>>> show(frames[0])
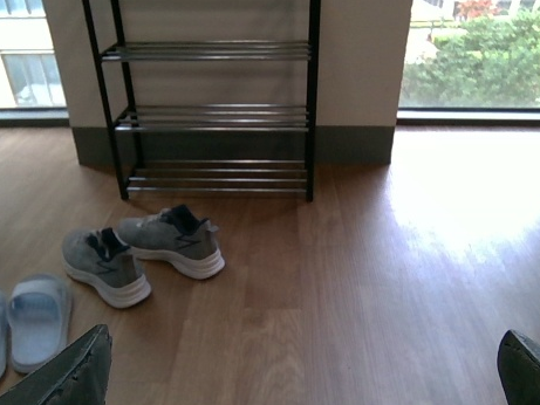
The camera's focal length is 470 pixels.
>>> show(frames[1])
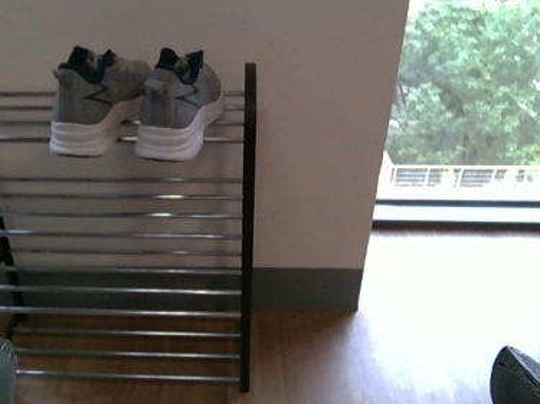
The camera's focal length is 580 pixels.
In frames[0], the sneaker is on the left.
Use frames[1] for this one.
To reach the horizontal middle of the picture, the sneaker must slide right.
